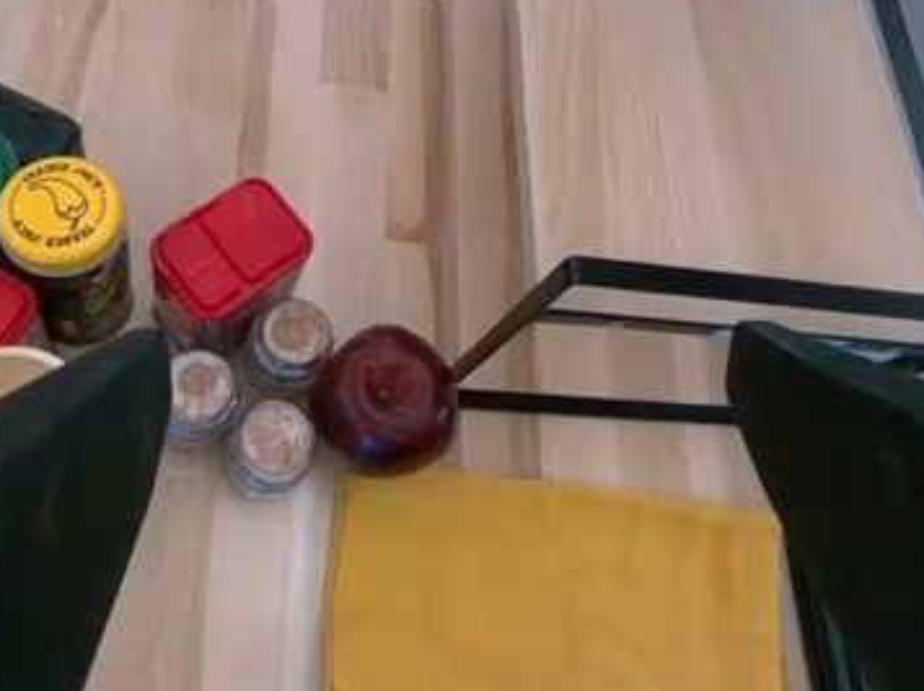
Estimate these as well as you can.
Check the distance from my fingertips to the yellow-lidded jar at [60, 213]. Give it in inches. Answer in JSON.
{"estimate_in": 10.3}
